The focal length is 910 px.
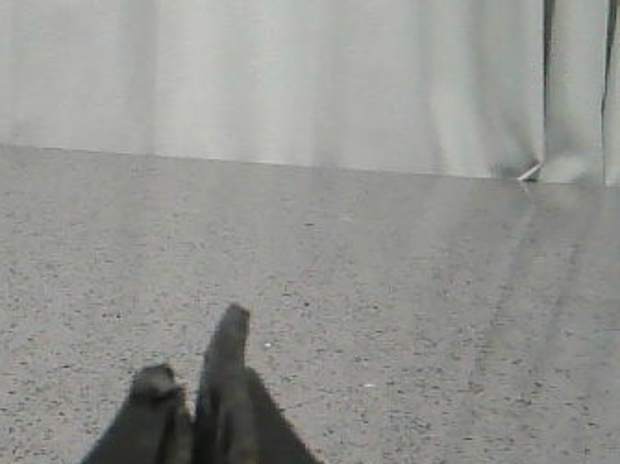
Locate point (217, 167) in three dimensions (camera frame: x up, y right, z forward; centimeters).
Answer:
(5.5, -7.9, 76.8)

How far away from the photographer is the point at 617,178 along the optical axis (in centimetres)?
84.7

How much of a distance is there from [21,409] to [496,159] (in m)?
0.576

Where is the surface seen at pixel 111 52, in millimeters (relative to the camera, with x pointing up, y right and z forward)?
(152, -167, 753)

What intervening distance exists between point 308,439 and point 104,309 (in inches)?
5.72

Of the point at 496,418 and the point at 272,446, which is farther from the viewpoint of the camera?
the point at 496,418

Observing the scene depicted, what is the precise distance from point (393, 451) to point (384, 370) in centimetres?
7.0

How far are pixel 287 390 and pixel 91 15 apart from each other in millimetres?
469

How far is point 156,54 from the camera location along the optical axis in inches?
29.98

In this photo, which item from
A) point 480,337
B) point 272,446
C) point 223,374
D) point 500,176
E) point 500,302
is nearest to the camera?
point 272,446

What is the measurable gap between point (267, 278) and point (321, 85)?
1.034 feet

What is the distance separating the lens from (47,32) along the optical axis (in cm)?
73.8

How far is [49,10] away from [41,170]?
5.56 inches

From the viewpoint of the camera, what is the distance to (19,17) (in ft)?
2.399

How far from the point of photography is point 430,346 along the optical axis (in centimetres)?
44.6

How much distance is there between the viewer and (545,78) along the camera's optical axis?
807mm

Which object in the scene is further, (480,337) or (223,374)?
(480,337)

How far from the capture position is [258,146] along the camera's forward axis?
800 mm

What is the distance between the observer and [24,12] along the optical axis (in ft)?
2.395

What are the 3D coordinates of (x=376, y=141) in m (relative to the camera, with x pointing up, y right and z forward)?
(0.080, 0.058, 0.811)

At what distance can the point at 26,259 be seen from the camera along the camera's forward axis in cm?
50.0

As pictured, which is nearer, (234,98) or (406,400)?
(406,400)

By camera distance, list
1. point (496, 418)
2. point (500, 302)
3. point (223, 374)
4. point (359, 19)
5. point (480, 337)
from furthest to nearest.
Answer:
1. point (359, 19)
2. point (500, 302)
3. point (480, 337)
4. point (496, 418)
5. point (223, 374)
